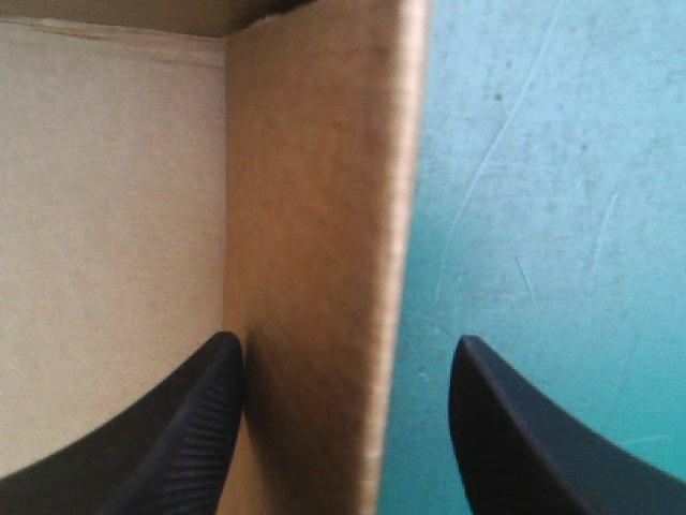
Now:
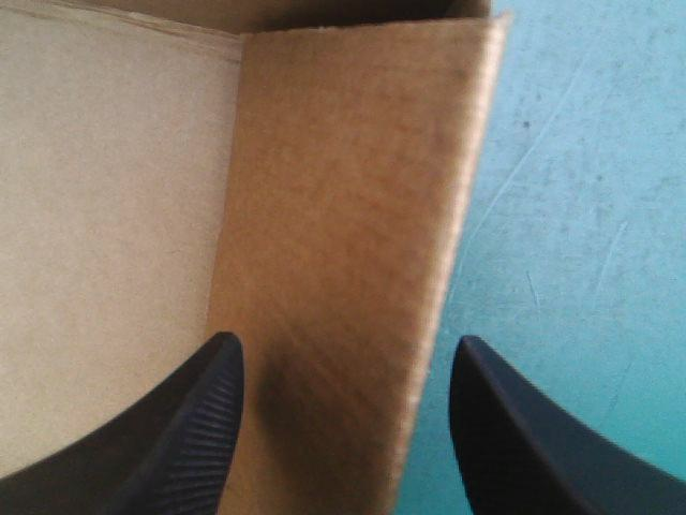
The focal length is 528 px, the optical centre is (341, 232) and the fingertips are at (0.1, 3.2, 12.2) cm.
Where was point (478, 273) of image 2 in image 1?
[464, 264]
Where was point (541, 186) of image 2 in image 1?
[522, 163]
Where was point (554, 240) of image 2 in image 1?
[541, 220]
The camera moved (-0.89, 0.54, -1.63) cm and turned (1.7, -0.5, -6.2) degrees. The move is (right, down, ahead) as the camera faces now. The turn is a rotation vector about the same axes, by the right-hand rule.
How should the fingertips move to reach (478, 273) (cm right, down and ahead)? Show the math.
Same point in image 1: (464, 264)
Lens distortion: small
Without the rotation = (464, 264) rotated by (-1.7, 0.5, 6.2) degrees = (464, 293)
Disparity in y = 293 − 273 = 20 px
Pixels from centre = 293 − 232 = 61 px
Depth = (focal length × move down − pixels from centre × move ahead) / disparity = (528 × 0.54 − 61 × (-1.63)) / 20 = (285.12 − (-99.43)) / 20 = 384.55 / 20 = 19.2 cm
Right of the camera = (x − centre x) × depth / focal length = (478 − 341) × 19.2 / 528 = 5.0 cm
Down from the camera = (y − centre y) × depth / focal length = (273 − 232) × 19.2 / 528 = 1.5 cm
Offset = (right, down, depth) − fingertips = (5.0, 1.5, 19.2) − (0.1, 3.2, 12.2) = (4.9, -1.7, 7.0) cm
Between the fingers? no
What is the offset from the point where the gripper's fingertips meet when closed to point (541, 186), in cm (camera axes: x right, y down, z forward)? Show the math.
Same point in image 1: (522, 163)
Lens distortion: small
Without the rotation = (522, 163) rotated by (-1.7, 0.5, 6.2) degrees = (532, 199)
Disparity in y = 199 − 186 = 13 px
Pixels from centre = 199 − 232 = -33 px
Depth = (focal length × move down − pixels from centre × move ahead) / disparity = (528 × 0.54 − (-33) × (-1.63)) / 13 = (285.12 − 53.79) / 13 = 231.33 / 13 = 17.8 cm
Right of the camera = (x − centre x) × depth / focal length = (541 − 341) × 17.8 / 528 = 6.7 cm
Down from the camera = (y − centre y) × depth / focal length = (186 − 232) × 17.8 / 528 = -1.6 cm
Offset = (right, down, depth) − fingertips = (6.7, -1.6, 17.8) − (0.1, 3.2, 12.2) = (6.6, -4.8, 5.6) cm
Between the fingers? no
